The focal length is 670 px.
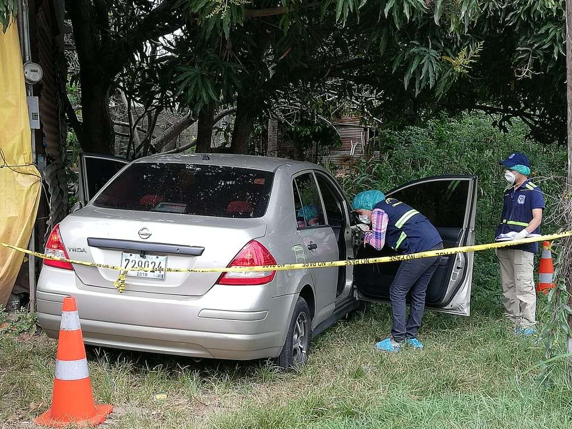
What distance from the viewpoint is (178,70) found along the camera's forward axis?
22.7 feet

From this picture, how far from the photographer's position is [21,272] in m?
6.24

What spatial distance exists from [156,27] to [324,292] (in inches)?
194

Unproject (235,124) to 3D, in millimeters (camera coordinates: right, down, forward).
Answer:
(-694, -1233, 9264)

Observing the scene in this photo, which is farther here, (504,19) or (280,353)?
(504,19)

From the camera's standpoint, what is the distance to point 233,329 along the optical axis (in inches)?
166

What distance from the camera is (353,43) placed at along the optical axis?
8557 mm

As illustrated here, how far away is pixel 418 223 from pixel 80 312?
2.80 meters

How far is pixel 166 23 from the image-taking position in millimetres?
8693

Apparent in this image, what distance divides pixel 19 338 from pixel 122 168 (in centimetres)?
167

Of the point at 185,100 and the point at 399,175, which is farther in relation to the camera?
the point at 399,175

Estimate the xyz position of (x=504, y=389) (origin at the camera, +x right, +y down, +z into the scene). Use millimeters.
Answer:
(1409, 1128, 4354)

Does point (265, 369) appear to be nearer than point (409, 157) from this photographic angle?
Yes

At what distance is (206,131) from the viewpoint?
9.32m

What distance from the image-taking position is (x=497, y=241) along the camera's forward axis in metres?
6.30

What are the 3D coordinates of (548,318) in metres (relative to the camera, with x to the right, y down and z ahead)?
(1.71, 0.68, 4.41)

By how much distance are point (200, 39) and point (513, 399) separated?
4475 mm

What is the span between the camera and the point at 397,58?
5985 millimetres

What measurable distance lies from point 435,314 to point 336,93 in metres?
5.18

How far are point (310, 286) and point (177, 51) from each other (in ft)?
11.4

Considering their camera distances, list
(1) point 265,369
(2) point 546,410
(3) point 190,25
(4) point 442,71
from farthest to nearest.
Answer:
(3) point 190,25, (4) point 442,71, (1) point 265,369, (2) point 546,410

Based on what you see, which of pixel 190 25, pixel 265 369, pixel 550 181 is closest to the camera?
pixel 265 369

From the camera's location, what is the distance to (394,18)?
17.2ft
